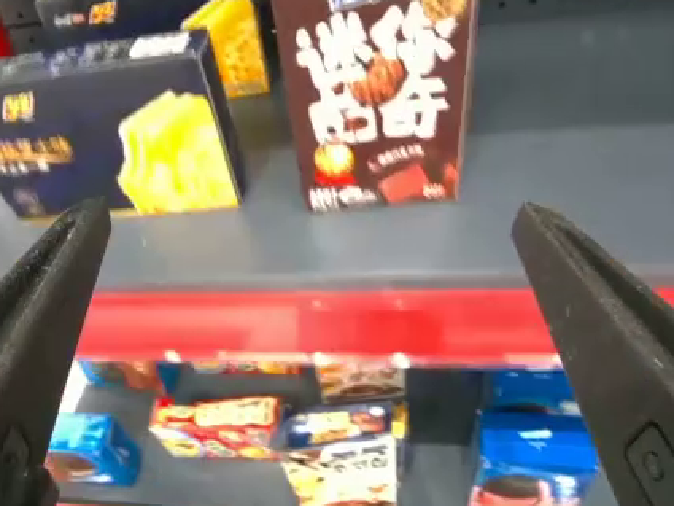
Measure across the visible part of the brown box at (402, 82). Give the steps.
Real size: about 8.8 cm
Edges: (286, 82), (468, 82)
Size in the image = 468 - 286 = 182 px
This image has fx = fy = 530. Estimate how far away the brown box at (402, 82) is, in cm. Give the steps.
Depth = focal length * real size / size in the image = 530 * 8.8 / 182 = 25.6 cm
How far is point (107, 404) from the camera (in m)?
0.685
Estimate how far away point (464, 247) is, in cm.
28.4
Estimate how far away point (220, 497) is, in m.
0.599
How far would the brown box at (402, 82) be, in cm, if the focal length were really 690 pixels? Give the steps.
Depth = focal length * real size / size in the image = 690 * 8.8 / 182 = 33.4 cm
